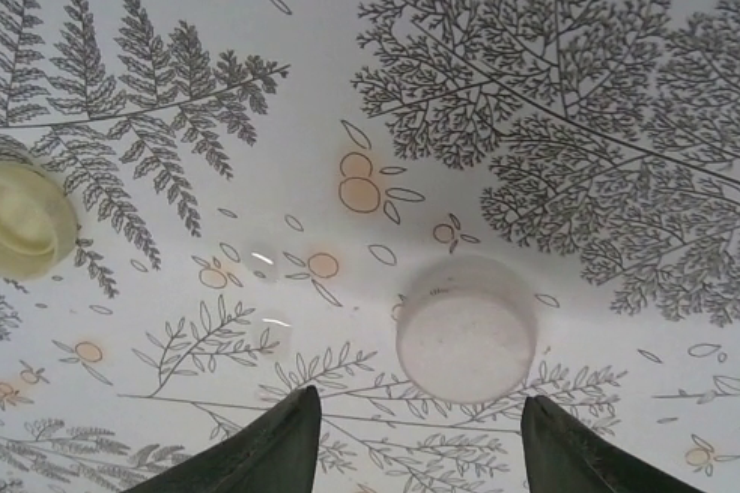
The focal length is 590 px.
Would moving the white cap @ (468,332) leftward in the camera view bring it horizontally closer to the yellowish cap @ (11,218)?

yes

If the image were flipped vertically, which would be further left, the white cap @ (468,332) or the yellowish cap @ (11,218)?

the yellowish cap

